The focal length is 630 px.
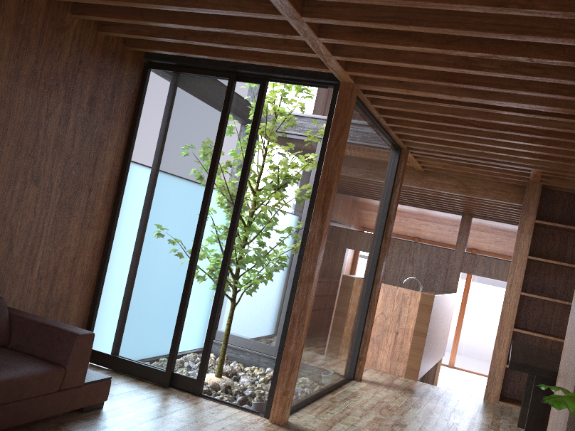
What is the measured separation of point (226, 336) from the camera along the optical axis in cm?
547

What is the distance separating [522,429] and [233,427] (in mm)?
2870

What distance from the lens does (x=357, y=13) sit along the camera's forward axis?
3.05m

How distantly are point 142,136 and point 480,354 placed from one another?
8.18 meters

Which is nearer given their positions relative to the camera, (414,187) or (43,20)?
(43,20)

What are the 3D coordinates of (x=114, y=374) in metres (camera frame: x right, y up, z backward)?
(-1.23, -1.13, -4.51)

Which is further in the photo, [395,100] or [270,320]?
[270,320]

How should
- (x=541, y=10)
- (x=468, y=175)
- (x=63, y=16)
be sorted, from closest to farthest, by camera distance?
(x=541, y=10) → (x=63, y=16) → (x=468, y=175)

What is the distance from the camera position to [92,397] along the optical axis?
11.8 feet

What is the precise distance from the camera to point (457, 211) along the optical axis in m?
9.14

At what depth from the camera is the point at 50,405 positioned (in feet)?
10.7

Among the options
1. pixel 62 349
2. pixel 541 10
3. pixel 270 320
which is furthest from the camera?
pixel 270 320

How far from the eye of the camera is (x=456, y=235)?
9167mm

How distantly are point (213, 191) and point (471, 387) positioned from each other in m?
6.59

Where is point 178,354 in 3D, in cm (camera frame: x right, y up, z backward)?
(-78, -99, -450)

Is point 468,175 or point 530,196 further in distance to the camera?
point 468,175

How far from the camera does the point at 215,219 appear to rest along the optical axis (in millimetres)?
4510

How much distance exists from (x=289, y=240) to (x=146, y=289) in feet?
7.09

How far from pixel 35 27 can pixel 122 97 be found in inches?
36.3

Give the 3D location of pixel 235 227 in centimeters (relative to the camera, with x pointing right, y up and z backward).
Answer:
(-37, -8, -443)

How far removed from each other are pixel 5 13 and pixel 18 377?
1.98 meters

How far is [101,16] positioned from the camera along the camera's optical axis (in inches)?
155

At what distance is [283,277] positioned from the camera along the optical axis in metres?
6.44
